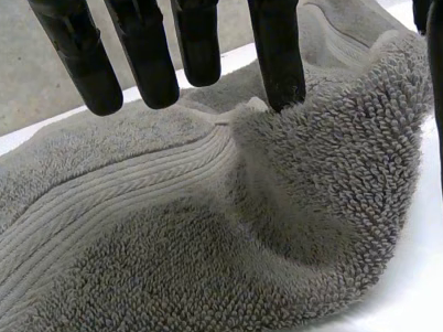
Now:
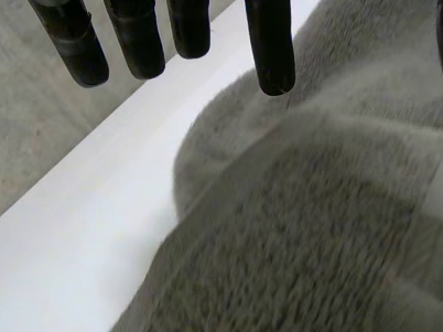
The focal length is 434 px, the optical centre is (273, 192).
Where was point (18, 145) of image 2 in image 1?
[39, 88]
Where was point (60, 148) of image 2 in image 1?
[69, 102]
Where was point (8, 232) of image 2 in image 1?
[5, 145]
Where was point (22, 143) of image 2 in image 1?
[43, 89]
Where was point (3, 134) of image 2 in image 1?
[32, 77]
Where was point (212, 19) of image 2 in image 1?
[225, 51]
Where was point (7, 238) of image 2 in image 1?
[3, 148]
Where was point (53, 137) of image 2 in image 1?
[67, 93]
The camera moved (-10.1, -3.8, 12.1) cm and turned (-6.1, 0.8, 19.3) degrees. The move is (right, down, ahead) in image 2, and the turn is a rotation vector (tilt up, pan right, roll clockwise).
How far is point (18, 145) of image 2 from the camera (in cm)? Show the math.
Match in image 1: (39, 88)
Lens distortion: small
Corrected for the turn = (39, 88) rotated by (6.1, -0.8, -19.3) degrees = (-4, 126)
Disparity in x = -4 − 18 = -22 px
Pixels from centre = -4 − 273 = -277 px
Depth = (focal length × move right − pixels from centre × move ahead) / disparity = (434 × (-10.1) − (-277) × 12.1) / (-22) = (-4383.4 − (-3351.7)) / (-22) = -1031.7 / (-22) = 46.9 cm
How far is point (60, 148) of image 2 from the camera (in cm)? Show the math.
Match in image 1: (69, 102)
Lens distortion: small
Corrected for the turn = (69, 102) rotated by (6.1, -0.8, -19.3) degrees = (31, 129)
Disparity in x = 31 − 60 = -29 px
Pixels from centre = 31 − 273 = -242 px
Depth = (focal length × move right − pixels from centre × move ahead) / disparity = (434 × (-10.1) − (-242) × 12.1) / (-29) = (-4383.4 − (-2928.2)) / (-29) = -1455.2 / (-29) = 50.2 cm
